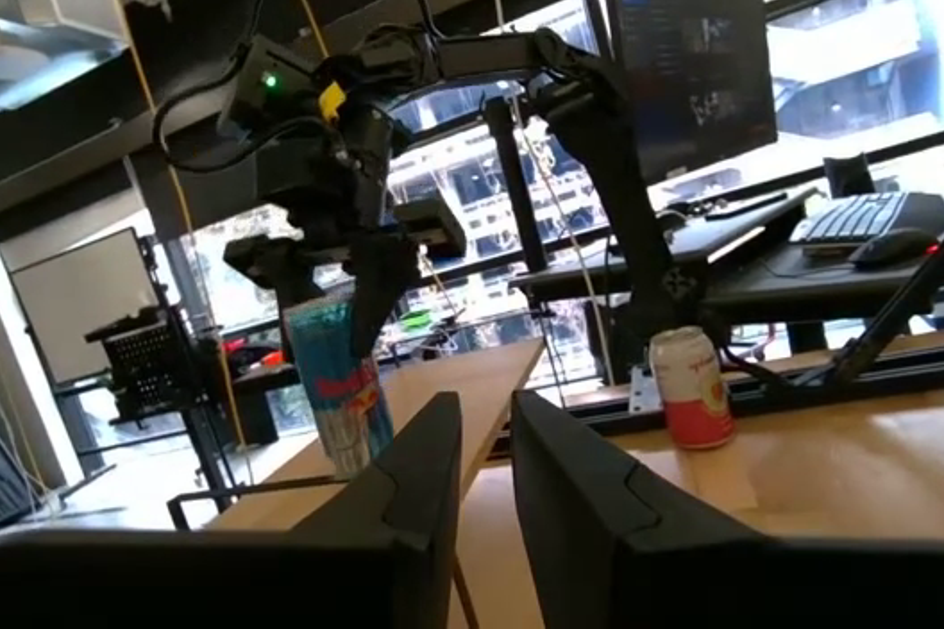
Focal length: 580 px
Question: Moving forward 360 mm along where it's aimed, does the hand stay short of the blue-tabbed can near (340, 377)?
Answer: no

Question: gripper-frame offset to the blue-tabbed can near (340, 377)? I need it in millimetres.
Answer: left: 68, then down: 115, then forward: 248

